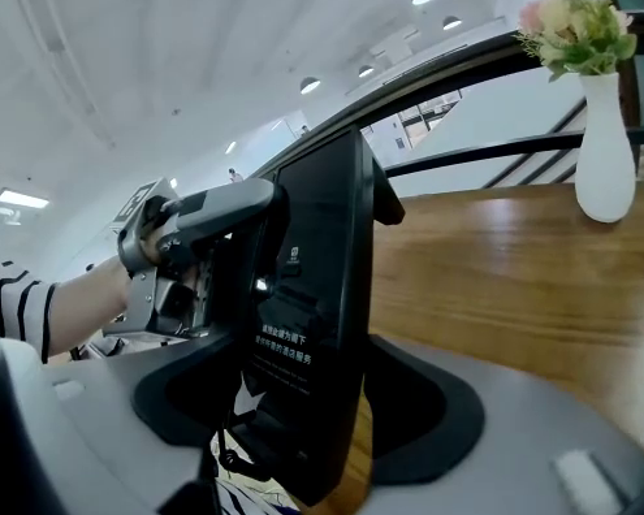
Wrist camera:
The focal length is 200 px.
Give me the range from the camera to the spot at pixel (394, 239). around 49.6 cm
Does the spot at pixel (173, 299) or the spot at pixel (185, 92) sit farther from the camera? the spot at pixel (185, 92)
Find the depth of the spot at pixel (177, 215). around 12.7 cm
